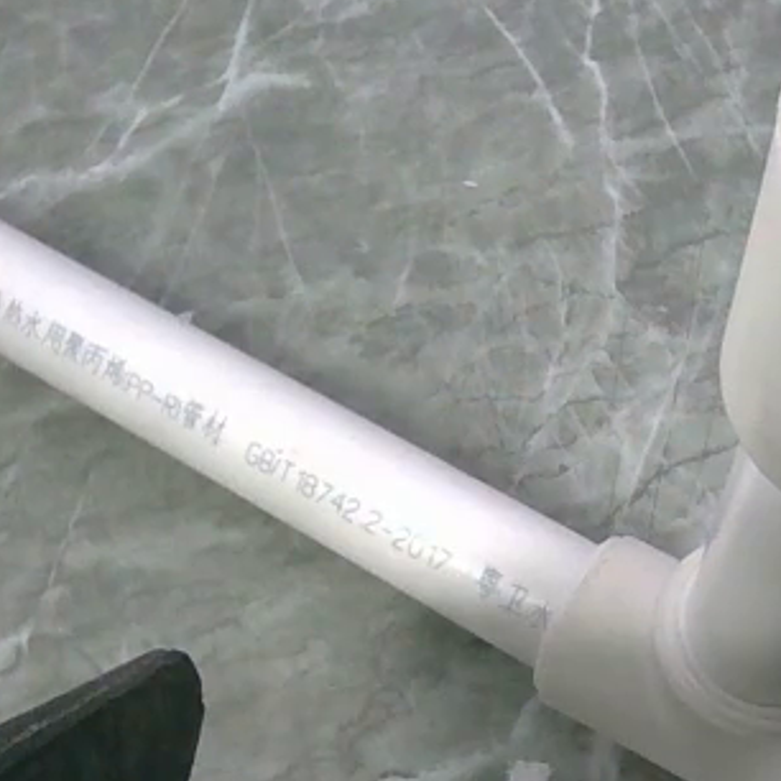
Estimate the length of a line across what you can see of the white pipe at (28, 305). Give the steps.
Actual size ≈ 2.3 cm
Endpoints: (1, 352), (58, 255)
Size in the image = sqrt((58 - 1)^2 + (352 - 255)^2) = 113 px
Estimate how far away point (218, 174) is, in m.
0.274
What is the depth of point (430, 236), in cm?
26.2
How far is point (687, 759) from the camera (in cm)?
18.2
